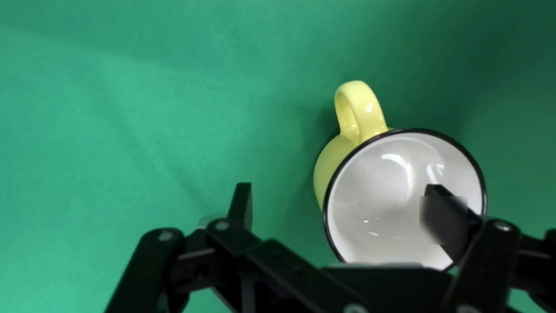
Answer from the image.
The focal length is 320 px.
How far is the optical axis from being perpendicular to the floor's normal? 79°
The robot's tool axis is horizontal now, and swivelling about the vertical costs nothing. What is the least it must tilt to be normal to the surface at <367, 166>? 82°
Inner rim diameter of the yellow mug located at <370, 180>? 3 inches
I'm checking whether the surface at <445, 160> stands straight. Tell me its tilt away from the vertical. 2°
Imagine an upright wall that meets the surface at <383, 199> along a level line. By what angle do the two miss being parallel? 76°
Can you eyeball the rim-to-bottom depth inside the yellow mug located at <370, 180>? 3 inches
